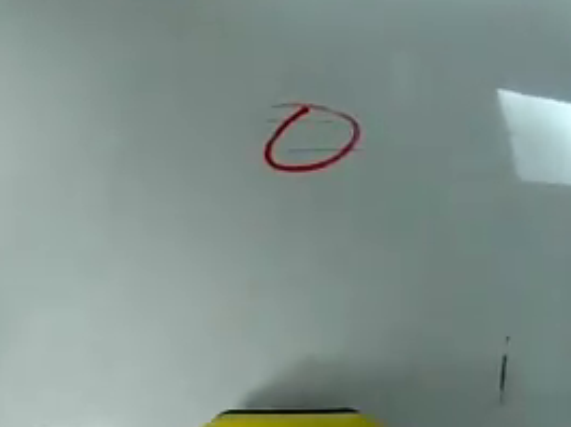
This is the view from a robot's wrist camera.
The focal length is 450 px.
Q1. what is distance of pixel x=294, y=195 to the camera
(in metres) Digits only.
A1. 0.160

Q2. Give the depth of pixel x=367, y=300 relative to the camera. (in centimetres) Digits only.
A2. 14.7

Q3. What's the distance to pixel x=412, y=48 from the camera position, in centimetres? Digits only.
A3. 18.2

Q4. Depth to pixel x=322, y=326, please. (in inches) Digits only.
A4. 5.7

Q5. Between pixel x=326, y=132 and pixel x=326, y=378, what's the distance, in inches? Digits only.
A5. 3.5

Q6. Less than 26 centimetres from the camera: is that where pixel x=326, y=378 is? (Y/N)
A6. Y

